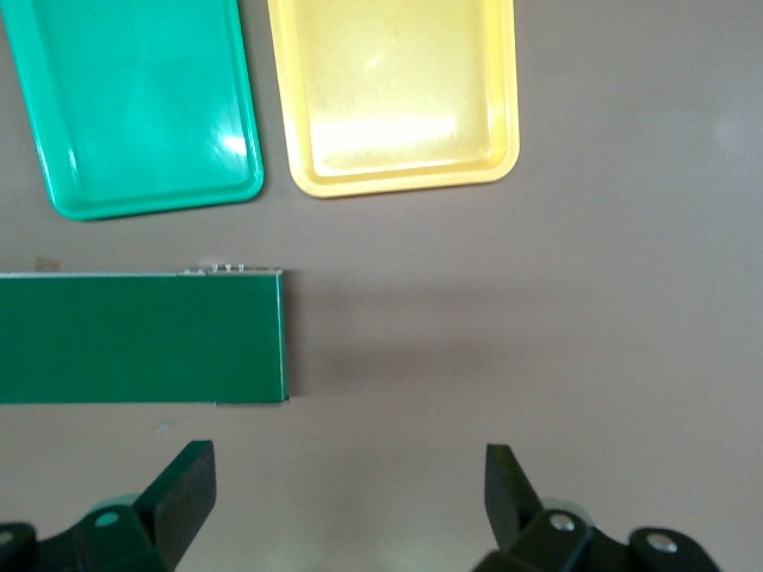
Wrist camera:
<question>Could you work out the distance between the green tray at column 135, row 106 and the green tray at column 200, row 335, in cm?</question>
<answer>27.9</answer>
